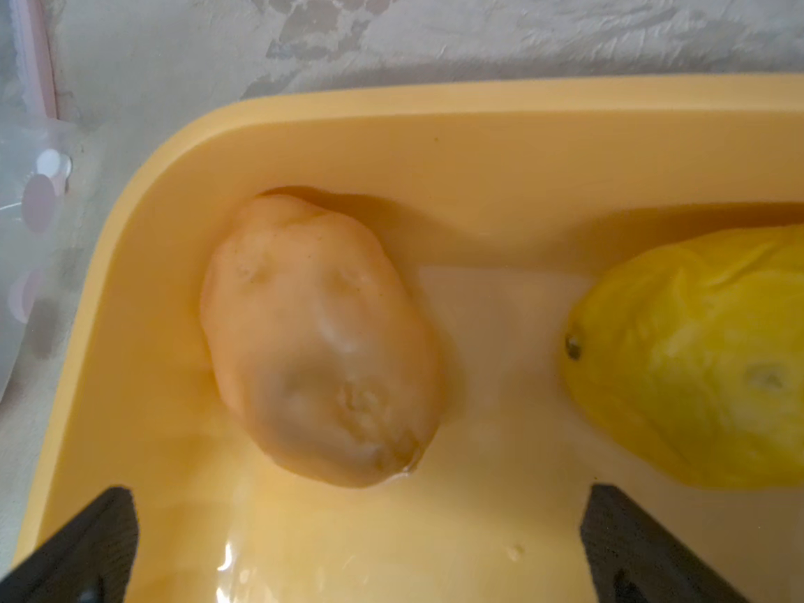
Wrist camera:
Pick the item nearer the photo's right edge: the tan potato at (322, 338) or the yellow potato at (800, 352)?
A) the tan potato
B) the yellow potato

B

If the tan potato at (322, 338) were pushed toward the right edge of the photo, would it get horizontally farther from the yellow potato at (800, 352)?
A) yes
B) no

B

